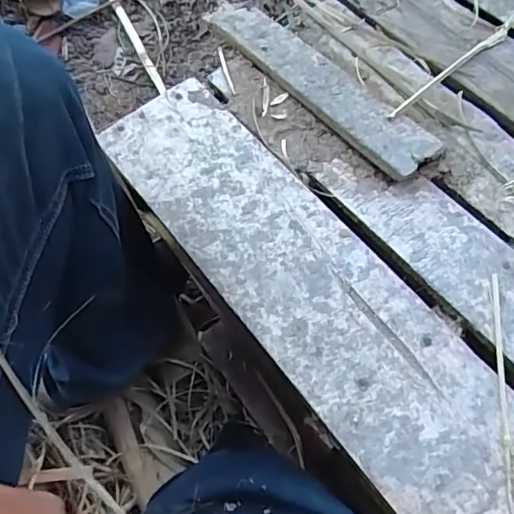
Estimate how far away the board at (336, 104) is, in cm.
50.4
